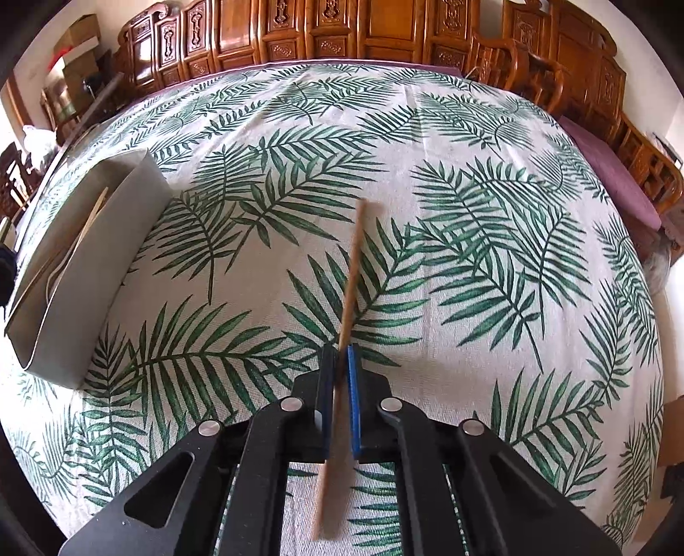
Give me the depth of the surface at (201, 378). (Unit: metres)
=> 0.124 m
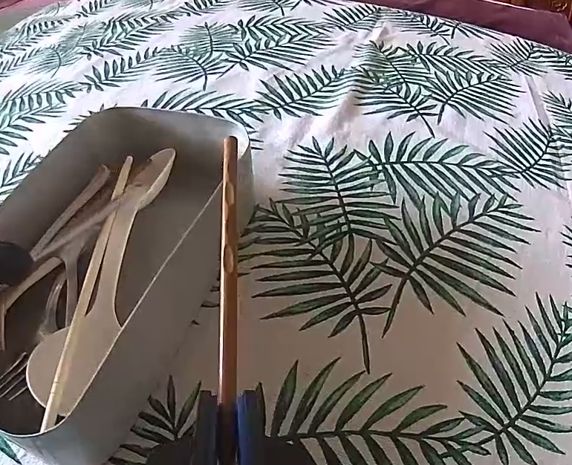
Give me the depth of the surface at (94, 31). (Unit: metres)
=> 0.551 m
